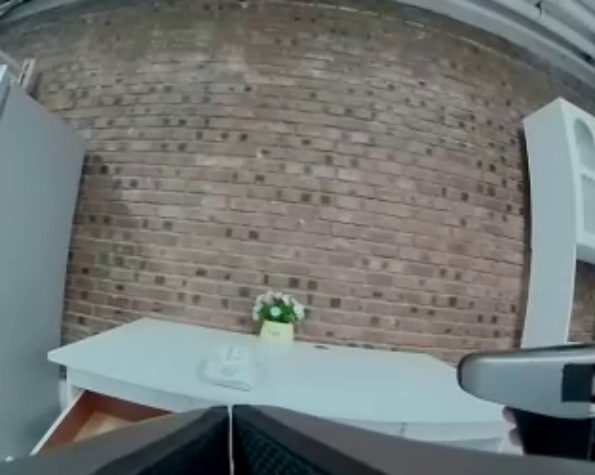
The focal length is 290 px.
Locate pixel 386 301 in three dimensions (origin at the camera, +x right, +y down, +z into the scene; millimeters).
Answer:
(379, 258, 1202)

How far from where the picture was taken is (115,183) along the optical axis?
1075 millimetres

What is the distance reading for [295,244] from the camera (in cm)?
116.7

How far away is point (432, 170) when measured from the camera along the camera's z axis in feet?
4.282

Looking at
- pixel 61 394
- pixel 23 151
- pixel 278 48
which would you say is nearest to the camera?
pixel 23 151

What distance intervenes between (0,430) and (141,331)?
2.147 feet

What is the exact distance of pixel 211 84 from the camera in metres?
1.193

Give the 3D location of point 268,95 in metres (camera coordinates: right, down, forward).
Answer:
(-0.104, -0.628, 1.225)

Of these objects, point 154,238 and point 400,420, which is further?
point 154,238

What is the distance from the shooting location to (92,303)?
996mm

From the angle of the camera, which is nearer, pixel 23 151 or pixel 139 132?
pixel 23 151

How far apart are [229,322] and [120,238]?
0.586 metres

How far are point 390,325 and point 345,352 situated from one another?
26.4 centimetres

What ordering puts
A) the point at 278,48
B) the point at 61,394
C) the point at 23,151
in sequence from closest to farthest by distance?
the point at 23,151
the point at 61,394
the point at 278,48

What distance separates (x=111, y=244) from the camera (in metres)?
1.043

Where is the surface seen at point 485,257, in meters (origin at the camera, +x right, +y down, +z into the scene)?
(0.891, 0.075, 1.308)

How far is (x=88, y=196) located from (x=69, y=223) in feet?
0.553

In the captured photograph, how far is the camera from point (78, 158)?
961mm

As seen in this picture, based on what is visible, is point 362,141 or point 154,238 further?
point 362,141

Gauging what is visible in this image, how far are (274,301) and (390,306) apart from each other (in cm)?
50.1

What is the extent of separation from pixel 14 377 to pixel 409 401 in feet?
4.090

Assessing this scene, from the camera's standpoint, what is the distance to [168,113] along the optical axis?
1148 millimetres

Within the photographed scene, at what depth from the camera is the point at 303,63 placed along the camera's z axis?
4.168ft
